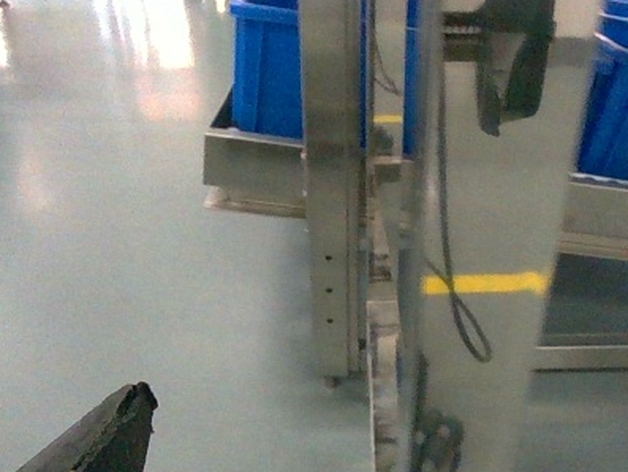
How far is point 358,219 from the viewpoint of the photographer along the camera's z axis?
792mm

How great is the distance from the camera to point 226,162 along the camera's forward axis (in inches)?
32.07

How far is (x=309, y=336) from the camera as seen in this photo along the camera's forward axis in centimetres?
104.0

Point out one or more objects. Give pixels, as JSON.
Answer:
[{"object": "shiny metal rack post", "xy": [437, 182]}]

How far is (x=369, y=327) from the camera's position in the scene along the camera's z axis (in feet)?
2.513

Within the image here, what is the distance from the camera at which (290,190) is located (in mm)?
833

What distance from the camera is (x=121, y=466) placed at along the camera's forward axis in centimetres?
9.1

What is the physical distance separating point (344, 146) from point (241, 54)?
0.196 metres

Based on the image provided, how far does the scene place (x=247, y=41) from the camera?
790mm

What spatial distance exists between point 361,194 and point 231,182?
173 mm

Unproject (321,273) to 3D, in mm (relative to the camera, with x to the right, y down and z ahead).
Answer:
(10, 49, 822)

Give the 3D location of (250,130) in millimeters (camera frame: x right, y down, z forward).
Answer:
(-83, -138, 849)

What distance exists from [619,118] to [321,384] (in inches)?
21.90

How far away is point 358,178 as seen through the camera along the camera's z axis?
30.08 inches
